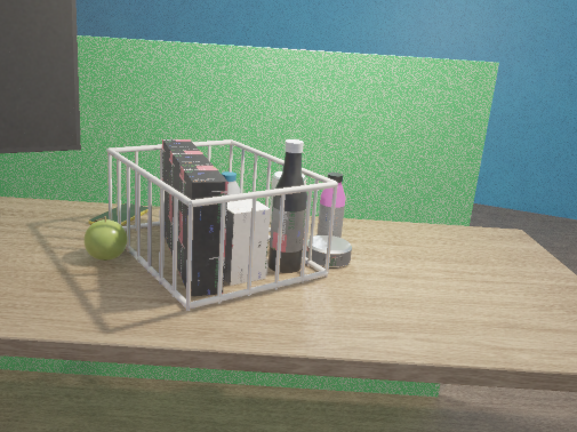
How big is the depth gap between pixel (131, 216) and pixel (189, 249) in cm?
roughly 37.3 centimetres
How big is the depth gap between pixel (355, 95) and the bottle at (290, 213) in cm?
roughly 58.6 centimetres
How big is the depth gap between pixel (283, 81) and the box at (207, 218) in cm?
roughly 67.7 centimetres
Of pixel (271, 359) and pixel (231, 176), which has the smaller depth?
pixel (271, 359)
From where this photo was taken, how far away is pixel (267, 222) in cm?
roughly 94.5 centimetres
